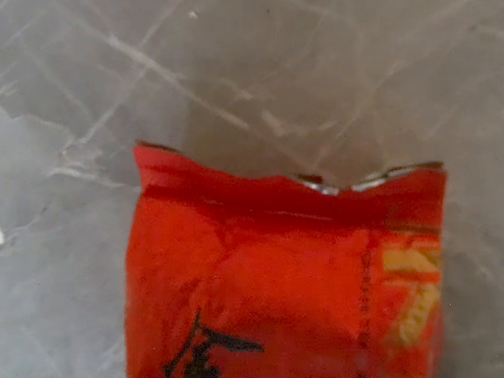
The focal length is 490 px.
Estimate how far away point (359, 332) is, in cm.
8.1
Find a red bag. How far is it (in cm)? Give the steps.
Location: (286, 278)
Edges: (127, 363), (433, 372)
Size in pixels = √((433 − 127)² + (372 − 363)²) = 306 px
Actual size ≈ 5.3 cm
Depth = focal length × actual size / size in pixels = 490 × 5.3 / 306 = 8.5 cm
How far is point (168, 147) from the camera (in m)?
0.103
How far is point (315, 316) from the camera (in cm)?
8.2
